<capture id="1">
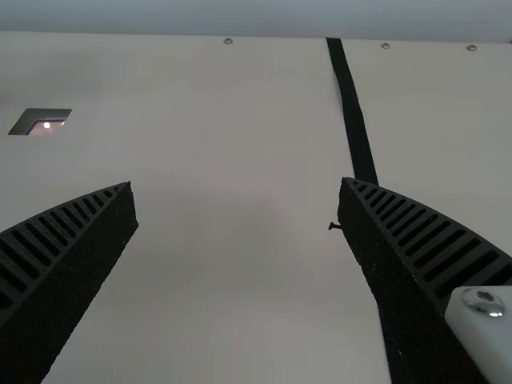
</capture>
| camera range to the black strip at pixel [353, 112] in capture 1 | 41 cm |
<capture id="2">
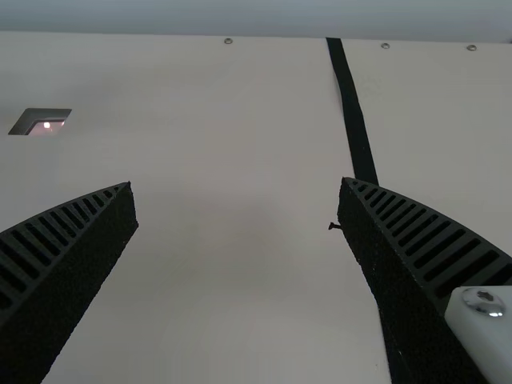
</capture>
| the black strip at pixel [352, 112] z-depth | 41 cm |
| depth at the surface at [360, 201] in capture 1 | 10 cm |
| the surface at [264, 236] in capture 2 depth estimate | 30 cm |
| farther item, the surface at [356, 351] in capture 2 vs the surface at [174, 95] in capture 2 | The surface at [174, 95] in capture 2 |
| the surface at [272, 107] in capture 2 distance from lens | 42 cm |
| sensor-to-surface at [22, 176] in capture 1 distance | 35 cm |
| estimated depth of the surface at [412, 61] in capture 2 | 48 cm |
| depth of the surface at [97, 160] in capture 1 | 36 cm |
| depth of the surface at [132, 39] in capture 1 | 52 cm |
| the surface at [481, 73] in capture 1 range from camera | 46 cm |
